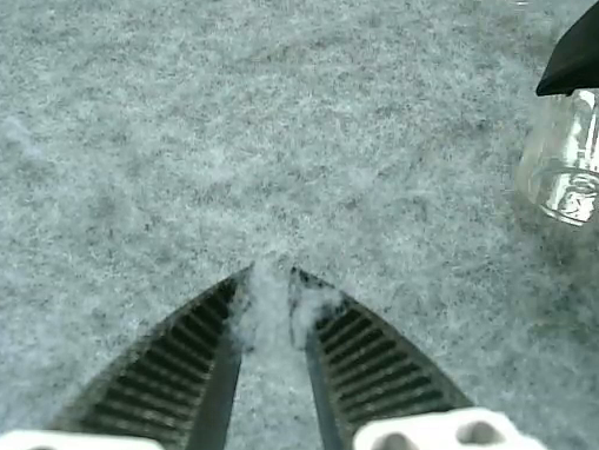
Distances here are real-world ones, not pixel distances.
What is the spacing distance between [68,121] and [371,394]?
138mm

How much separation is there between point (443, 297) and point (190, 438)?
113mm

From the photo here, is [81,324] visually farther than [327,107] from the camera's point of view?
No

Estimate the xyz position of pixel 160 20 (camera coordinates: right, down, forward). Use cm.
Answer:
(-5.1, -7.5, 19.1)

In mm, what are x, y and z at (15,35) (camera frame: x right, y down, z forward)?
(-99, -66, 182)

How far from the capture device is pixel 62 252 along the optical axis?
6.36 inches

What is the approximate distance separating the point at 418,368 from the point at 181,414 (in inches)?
1.59

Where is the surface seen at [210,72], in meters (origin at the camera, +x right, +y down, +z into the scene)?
(-0.032, -0.054, 0.187)

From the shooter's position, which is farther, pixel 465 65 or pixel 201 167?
pixel 465 65

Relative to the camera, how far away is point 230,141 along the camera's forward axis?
0.180m

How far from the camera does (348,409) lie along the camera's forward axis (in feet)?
0.280

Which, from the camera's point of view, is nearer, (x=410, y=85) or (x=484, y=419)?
(x=484, y=419)

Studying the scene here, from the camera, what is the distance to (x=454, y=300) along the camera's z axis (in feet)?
0.565

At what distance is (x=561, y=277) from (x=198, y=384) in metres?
0.136

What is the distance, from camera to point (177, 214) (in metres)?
0.169

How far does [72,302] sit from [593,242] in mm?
171

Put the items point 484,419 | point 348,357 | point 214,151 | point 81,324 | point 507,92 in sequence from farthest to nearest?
1. point 507,92
2. point 214,151
3. point 81,324
4. point 348,357
5. point 484,419

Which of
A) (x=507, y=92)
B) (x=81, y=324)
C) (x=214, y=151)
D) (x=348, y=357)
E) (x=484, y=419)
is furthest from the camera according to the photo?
(x=507, y=92)

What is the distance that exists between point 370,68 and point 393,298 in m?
0.085

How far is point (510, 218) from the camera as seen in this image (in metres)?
0.183

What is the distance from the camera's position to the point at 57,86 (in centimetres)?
17.8

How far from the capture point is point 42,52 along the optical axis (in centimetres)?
18.2

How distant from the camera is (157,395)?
0.290 ft
